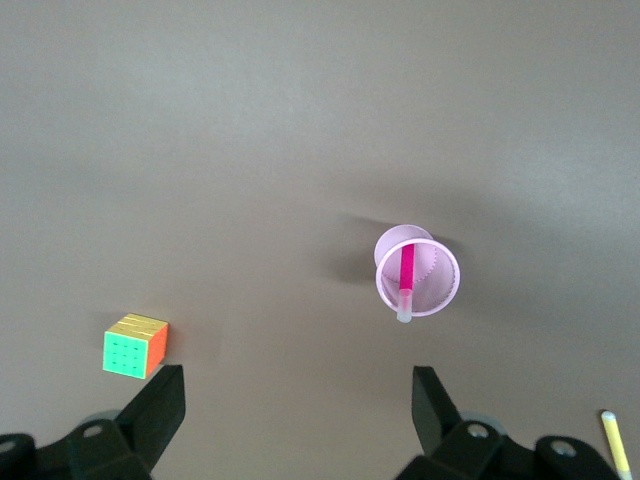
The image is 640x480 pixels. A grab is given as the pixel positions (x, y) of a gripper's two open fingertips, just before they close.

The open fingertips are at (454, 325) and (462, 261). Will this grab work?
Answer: No

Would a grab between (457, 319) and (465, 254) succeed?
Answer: No

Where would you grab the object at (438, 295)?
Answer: [[372, 294], [422, 270]]

